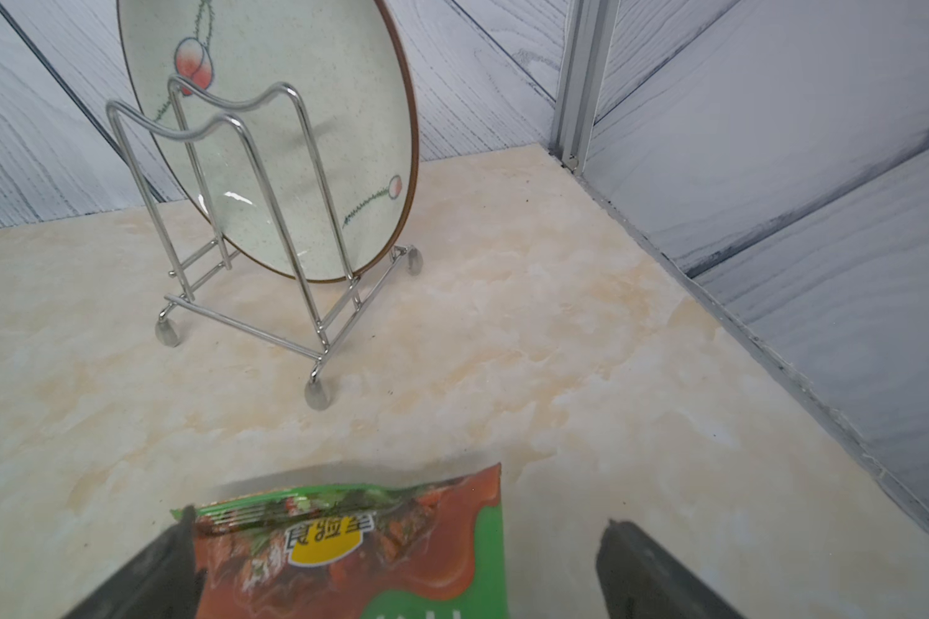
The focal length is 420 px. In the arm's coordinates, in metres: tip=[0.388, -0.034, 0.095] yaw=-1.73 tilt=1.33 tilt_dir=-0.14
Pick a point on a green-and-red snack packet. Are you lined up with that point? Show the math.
Green-and-red snack packet: at (352, 559)
Where the gripper would land, going straight down: (413, 584)
Error right in the picture: about -0.019 m
Error up in the picture: about 0.008 m
Picture right, in the arm's axes = (cos(yaw), sin(yaw)) = (cos(-1.73), sin(-1.73)) = (-0.159, -0.987)
Picture up, in the arm's axes = (-sin(yaw), cos(yaw)) = (0.987, -0.159)
Move = error right * picture right + error up * picture up = -0.019 * (-0.159, -0.987) + 0.008 * (0.987, -0.159) = (0.011, 0.017) m
Target = tip + move = (0.388, -0.034) + (0.011, 0.017) = (0.399, -0.017) m
Distance to move = sqrt(0.011^2 + 0.017^2) = 0.02025 m
Lined up (within 0.02 m)? 0.02025 >= 0.02, so no
